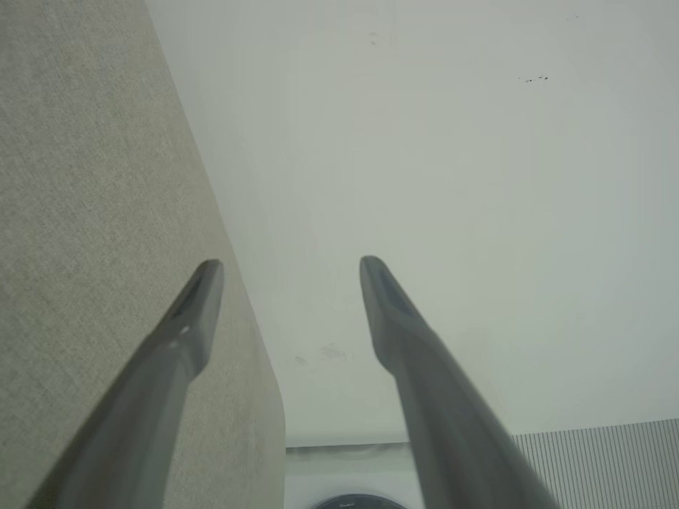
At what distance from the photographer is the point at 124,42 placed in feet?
0.81

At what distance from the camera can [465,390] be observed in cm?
6.8

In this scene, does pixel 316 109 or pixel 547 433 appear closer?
pixel 316 109

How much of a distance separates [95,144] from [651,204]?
969 mm

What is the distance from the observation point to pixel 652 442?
1065 millimetres

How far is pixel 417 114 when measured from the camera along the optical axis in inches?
23.27

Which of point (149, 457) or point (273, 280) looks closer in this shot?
point (149, 457)

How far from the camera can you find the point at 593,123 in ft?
2.07

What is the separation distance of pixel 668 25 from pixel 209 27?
709 millimetres

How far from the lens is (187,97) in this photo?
533 mm

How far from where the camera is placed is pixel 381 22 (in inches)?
19.79

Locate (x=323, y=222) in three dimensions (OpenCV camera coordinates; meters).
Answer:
(-0.034, -0.065, 0.696)

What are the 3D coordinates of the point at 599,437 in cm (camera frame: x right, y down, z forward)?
(79.2, 55.9, 110.6)

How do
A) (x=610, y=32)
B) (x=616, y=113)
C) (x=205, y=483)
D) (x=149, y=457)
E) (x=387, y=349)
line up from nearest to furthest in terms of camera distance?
(x=149, y=457), (x=387, y=349), (x=205, y=483), (x=610, y=32), (x=616, y=113)

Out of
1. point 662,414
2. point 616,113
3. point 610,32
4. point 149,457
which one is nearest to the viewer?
point 149,457

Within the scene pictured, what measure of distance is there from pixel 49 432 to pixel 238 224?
0.56 m

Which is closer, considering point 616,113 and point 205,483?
point 205,483

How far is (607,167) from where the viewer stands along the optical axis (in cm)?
68.7

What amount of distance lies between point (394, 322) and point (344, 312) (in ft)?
2.57

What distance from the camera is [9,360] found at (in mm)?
134

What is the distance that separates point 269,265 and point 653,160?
0.78 metres

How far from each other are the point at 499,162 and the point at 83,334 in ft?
2.25

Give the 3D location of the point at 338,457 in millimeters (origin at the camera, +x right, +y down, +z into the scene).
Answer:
(-6, 660, 1132)
